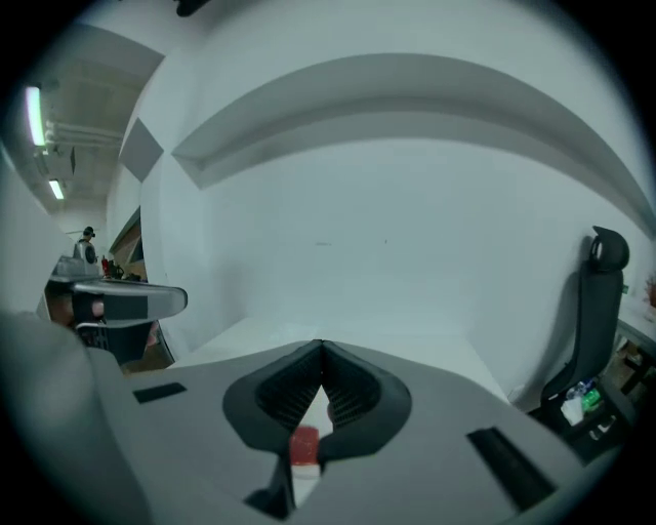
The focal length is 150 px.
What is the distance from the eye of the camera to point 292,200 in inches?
17.06

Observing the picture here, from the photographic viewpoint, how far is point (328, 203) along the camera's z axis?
406mm

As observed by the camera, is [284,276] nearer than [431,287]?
No

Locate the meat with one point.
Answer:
(304,446)

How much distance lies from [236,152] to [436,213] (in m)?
0.692

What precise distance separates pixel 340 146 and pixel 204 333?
0.930 m

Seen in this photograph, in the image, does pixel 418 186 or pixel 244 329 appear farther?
pixel 244 329

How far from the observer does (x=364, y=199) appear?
37.9cm

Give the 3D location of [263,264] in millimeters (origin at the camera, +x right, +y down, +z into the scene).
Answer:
(-217, 5, 501)

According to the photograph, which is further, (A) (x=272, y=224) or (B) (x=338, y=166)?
(A) (x=272, y=224)

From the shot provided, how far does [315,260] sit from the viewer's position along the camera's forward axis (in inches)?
17.56

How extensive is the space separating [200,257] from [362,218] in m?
0.682

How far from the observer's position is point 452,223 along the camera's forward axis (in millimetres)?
324

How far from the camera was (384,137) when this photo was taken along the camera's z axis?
33.1 centimetres

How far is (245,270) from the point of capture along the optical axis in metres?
0.530

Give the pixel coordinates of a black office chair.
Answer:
(599, 296)

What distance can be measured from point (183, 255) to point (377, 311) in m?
0.756

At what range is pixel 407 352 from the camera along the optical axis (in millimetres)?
348

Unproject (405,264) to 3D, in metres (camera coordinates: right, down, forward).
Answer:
(0.200, 0.004, 0.377)
